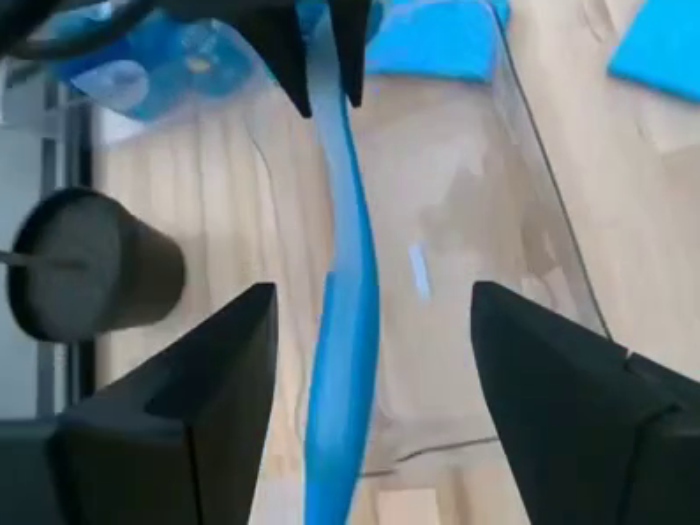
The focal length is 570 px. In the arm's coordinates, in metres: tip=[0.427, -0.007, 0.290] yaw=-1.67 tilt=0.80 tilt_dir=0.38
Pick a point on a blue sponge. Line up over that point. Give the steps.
Blue sponge: pixel (693, 23)
Where the gripper would land: (545, 385)
Offset right in the image ≈ 0.119 m
Offset up in the image ≈ 0.214 m
Image right, in the arm's axes = (cos(yaw), sin(yaw)) = (cos(-1.67), sin(-1.67)) = (-0.099, -0.995)
Image up, in the arm's axes = (-sin(yaw), cos(yaw)) = (0.995, -0.099)
Move = offset right · image right + offset up · image up = 0.119 · (-0.099, -0.995) + 0.214 · (0.995, -0.099) = (0.201, -0.140) m
New position = tip + move = (0.427, -0.007) + (0.201, -0.140) = (0.628, -0.147) m
Distance to move = √(0.201² + (-0.140)²) = 0.245 m
Lined up to begin with (within 0.02 m)? 0.245 ≥ 0.02, so no
